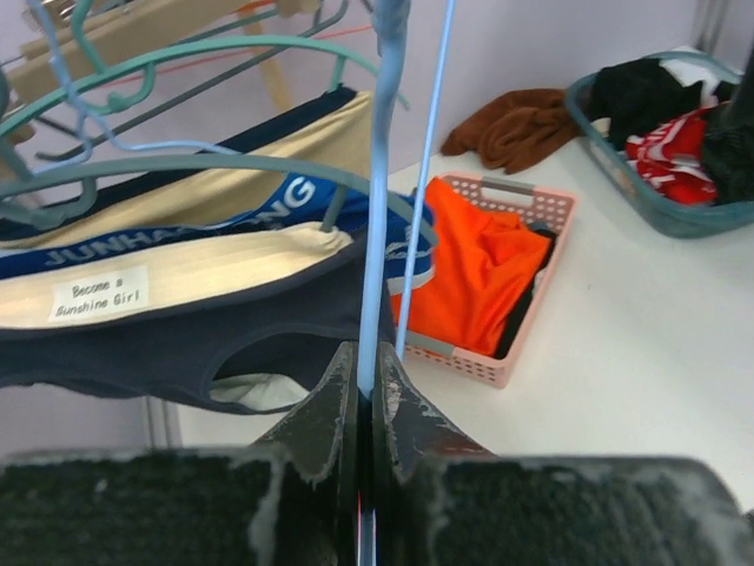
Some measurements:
Suppose the white label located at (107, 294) doesn't move. Would the pink basket located at (548, 206) have to travel farther from the camera or closer to the camera to reach it?
=> Closer
Direction check: does moving the pink basket located at (548, 206) to the white label mean going left or right in the image?
=> Left
To put the white label at the pink basket located at (548, 206), which way in the frame must it move? Answer with up or down.
=> Up
